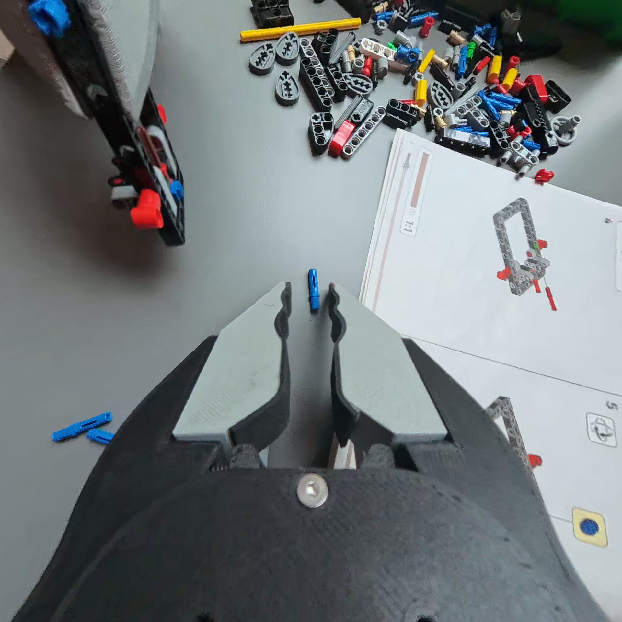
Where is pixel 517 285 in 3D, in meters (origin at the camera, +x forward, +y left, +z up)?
(0.172, -0.136, 0.017)

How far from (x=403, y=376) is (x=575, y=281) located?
185mm

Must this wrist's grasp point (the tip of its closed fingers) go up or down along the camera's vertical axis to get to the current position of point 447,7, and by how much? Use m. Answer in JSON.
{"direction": "up", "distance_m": 0.215}

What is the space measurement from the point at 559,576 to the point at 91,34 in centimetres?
15.1

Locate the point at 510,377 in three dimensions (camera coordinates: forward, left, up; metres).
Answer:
(0.158, -0.121, -0.040)

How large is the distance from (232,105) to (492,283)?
0.204 m

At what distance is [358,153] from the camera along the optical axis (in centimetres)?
17.5

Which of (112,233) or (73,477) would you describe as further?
(112,233)

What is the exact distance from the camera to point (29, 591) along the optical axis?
11.6cm

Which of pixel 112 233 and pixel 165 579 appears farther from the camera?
pixel 112 233

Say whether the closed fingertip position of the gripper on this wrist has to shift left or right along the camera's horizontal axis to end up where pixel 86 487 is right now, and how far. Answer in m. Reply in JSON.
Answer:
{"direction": "left", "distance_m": 0.046}

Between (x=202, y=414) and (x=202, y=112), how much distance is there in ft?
0.608

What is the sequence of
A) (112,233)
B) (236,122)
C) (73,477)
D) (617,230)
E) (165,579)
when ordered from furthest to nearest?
(617,230), (236,122), (112,233), (73,477), (165,579)

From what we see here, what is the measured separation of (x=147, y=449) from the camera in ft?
0.197

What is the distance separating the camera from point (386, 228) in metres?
0.167

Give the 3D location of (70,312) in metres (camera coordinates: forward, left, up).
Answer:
(0.137, 0.126, -0.001)

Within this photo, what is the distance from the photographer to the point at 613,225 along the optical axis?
7.49 inches

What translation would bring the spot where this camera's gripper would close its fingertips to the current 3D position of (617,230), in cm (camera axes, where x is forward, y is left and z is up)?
(3.7, -22.4, 4.5)

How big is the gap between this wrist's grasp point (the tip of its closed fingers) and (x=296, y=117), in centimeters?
11.6

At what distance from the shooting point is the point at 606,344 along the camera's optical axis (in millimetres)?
170

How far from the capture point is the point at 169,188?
11.9cm

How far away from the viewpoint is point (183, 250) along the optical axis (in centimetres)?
15.0

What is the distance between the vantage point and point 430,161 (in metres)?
0.177

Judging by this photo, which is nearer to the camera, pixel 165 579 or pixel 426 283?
pixel 165 579

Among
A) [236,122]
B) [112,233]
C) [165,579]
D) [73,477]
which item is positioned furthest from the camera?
[236,122]

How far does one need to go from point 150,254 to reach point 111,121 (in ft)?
0.259

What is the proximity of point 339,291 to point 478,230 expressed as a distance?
4.70 inches
